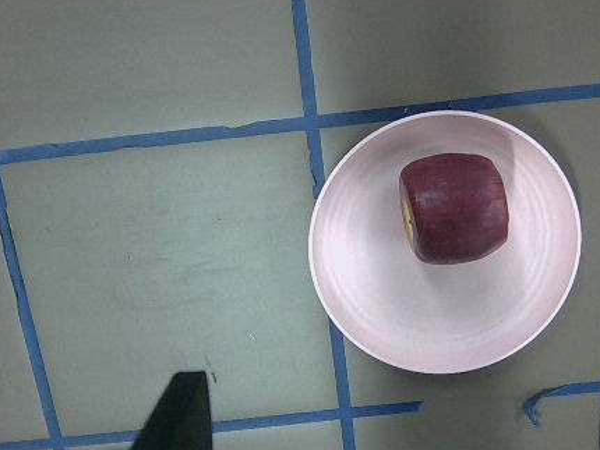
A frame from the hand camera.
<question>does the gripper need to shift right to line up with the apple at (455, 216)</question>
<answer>yes</answer>
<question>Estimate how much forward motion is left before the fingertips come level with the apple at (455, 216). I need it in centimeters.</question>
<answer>26.1 centimeters</answer>
